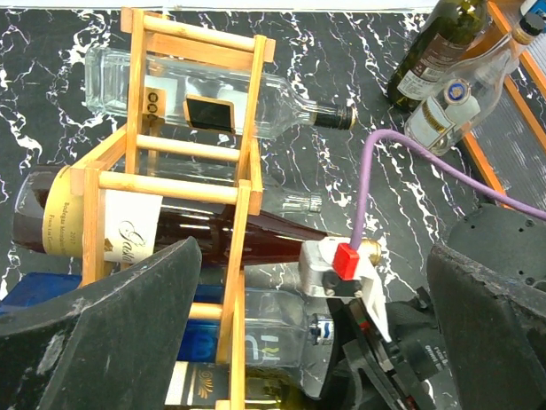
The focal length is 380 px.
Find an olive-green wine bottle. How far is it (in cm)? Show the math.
Location: (457, 19)
Opposite edges: (422, 29), (461, 55)
Size in the image = √((461 - 422)² + (55 - 29)²) = 47 px
True size ≈ 6.9 cm
Depth = focal length × true size / size in the image = 380 × 6.9 / 47 = 55.8 cm
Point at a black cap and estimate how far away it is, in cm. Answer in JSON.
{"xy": [531, 23], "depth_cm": 44.6}
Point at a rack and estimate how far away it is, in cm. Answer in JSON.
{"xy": [165, 37], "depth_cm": 34.2}
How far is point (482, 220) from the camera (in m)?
0.233
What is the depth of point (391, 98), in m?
0.671
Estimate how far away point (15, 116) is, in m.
0.494
